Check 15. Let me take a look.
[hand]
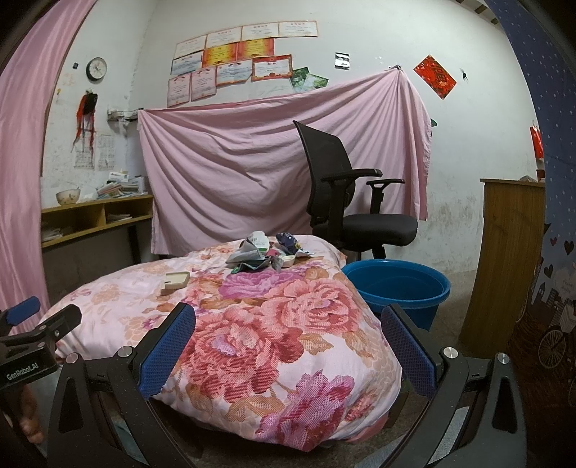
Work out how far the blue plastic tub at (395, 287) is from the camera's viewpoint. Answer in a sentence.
Along the camera's viewing axis, the blue plastic tub at (395, 287) is 55.9 centimetres out.
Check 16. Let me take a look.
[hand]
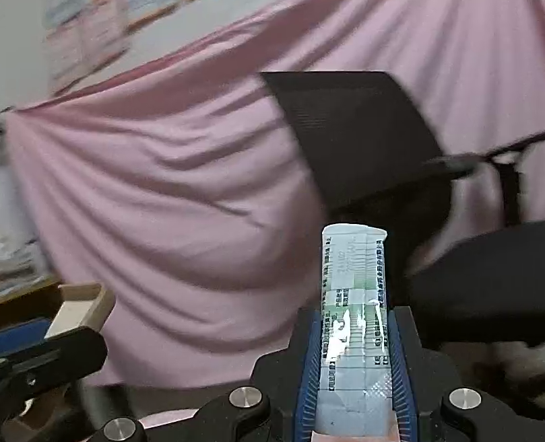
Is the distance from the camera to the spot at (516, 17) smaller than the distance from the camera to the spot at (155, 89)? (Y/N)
Y
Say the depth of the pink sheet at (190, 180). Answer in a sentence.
Judging by eye, the pink sheet at (190, 180) is 117.7 centimetres from the camera.
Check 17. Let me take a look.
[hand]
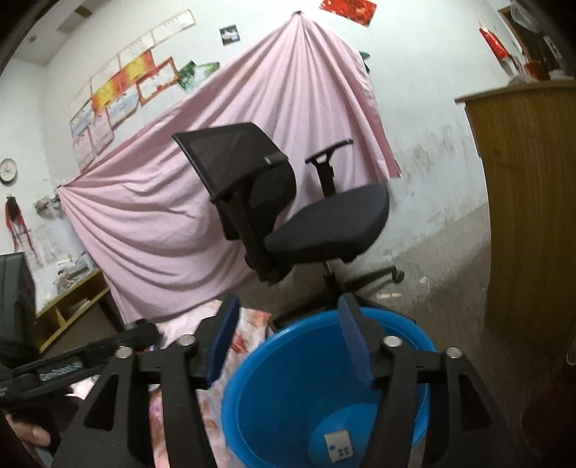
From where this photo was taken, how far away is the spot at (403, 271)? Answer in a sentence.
Measured from the camera, the spot at (403, 271) is 97.7 centimetres away.
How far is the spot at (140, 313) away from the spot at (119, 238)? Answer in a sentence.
Between the spot at (140, 313) and the spot at (119, 238), the distance is 50.0 centimetres.
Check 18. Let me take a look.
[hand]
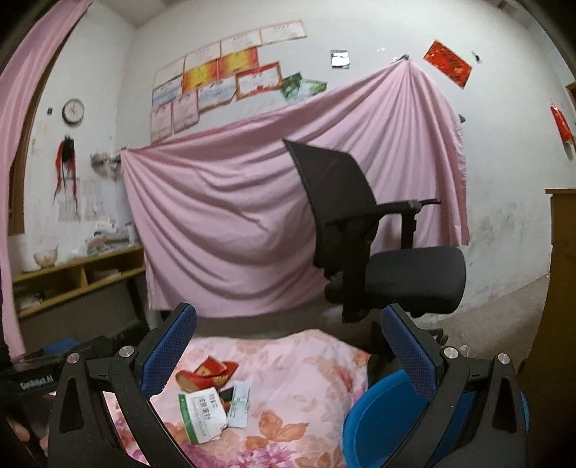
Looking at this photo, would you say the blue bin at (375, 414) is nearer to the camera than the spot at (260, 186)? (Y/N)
Y
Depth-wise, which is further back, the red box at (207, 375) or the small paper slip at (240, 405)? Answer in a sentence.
Ranking the red box at (207, 375) and the small paper slip at (240, 405) by depth, the farther comes out as the red box.
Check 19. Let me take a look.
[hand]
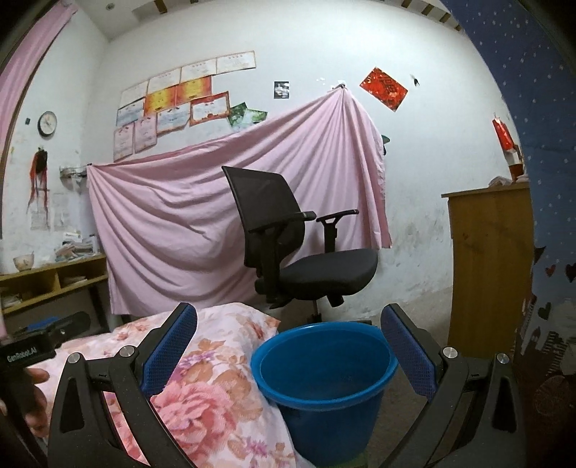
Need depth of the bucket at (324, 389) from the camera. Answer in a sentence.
The range from the camera to the bucket at (324, 389) is 46.7 centimetres.
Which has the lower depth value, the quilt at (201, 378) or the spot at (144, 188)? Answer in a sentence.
Between the quilt at (201, 378) and the spot at (144, 188), the one closer to the camera is the quilt at (201, 378).
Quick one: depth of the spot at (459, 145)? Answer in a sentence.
From the viewpoint of this photo, the spot at (459, 145) is 131.9 centimetres away.
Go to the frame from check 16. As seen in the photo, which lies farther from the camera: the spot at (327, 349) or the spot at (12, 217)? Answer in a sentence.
Of the spot at (327, 349) and the spot at (12, 217), the one sitting further away is the spot at (12, 217).
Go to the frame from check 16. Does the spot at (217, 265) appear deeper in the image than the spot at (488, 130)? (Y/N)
Y
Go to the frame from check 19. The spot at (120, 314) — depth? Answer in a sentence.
From where the picture was taken, the spot at (120, 314) is about 121.5 centimetres away.
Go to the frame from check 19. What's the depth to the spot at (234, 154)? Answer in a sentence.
The z-distance from the camera to the spot at (234, 154) is 118.8 centimetres.
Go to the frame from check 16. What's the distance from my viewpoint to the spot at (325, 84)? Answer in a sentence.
Looking through the camera, the spot at (325, 84) is about 85.1 centimetres away.
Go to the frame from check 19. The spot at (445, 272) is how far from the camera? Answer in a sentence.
The camera is separated from the spot at (445, 272) by 136.5 centimetres.
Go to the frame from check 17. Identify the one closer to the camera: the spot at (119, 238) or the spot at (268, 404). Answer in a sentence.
The nearer to the camera, of the spot at (119, 238) and the spot at (268, 404), is the spot at (268, 404).
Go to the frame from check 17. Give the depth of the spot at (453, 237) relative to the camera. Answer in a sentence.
The spot at (453, 237) is at a depth of 103.3 centimetres.
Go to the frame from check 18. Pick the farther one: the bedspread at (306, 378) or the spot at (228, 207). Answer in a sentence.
Of the bedspread at (306, 378) and the spot at (228, 207), the more distant from the viewpoint is the spot at (228, 207).
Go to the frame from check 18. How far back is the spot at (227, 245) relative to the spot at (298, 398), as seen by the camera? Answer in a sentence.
From the viewpoint, the spot at (227, 245) is farther than the spot at (298, 398) by approximately 85.9 centimetres.
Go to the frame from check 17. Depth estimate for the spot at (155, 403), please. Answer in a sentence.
Looking through the camera, the spot at (155, 403) is about 18.2 centimetres away.
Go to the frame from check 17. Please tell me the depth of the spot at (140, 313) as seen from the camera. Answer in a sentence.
The spot at (140, 313) is at a depth of 113.9 centimetres.
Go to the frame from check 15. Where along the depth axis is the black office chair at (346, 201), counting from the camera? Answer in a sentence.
Looking through the camera, the black office chair at (346, 201) is about 77.7 centimetres away.
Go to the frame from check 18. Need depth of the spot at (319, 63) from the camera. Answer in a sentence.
The distance between the lens and the spot at (319, 63) is 94.9 centimetres.
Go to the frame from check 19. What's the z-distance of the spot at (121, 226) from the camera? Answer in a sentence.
The camera sees the spot at (121, 226) at a depth of 111.1 centimetres.
